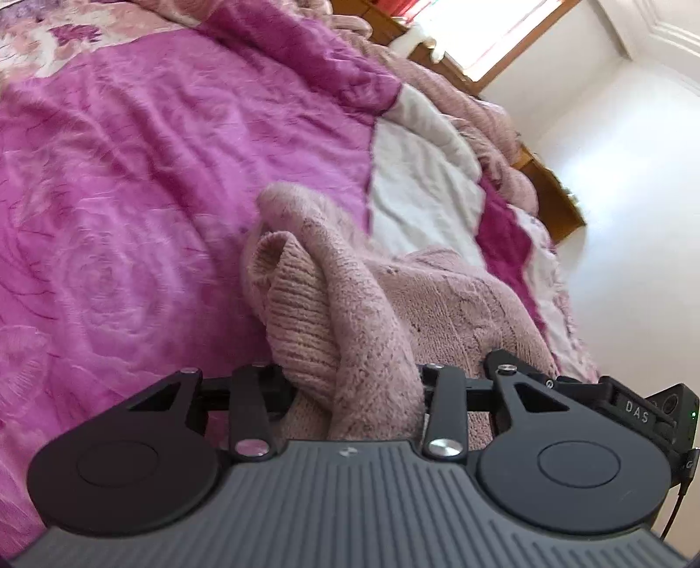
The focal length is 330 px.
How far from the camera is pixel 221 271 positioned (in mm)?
208

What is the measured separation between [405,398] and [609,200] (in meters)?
2.53

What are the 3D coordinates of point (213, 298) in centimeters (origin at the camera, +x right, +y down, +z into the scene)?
(-8.5, 1.5, 19.2)

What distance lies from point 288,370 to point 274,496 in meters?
0.06

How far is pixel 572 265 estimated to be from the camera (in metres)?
1.86

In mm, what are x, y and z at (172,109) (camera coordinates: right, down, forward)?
(-182, -169, 269)

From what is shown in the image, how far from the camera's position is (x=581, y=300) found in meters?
1.69

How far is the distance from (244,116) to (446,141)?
1.579ft

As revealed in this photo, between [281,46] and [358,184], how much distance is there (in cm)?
30.3

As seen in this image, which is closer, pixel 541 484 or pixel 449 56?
pixel 541 484

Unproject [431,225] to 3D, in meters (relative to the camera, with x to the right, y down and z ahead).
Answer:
(0.133, -0.080, 0.518)

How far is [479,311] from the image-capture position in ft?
0.57

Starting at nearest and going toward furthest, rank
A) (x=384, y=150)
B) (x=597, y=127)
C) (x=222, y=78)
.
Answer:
1. (x=222, y=78)
2. (x=384, y=150)
3. (x=597, y=127)

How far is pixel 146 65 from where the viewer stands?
0.29 meters

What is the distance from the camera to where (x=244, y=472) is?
0.05 metres

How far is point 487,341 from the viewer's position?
16.6cm

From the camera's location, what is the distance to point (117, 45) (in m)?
0.27

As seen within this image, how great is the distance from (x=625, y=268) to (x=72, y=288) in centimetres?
228.8

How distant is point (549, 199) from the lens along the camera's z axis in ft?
6.78

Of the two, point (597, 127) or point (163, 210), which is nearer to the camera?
point (163, 210)

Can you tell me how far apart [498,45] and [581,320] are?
2.29m

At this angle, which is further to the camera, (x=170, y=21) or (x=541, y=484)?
(x=170, y=21)

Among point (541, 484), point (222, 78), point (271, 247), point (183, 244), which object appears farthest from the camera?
point (222, 78)
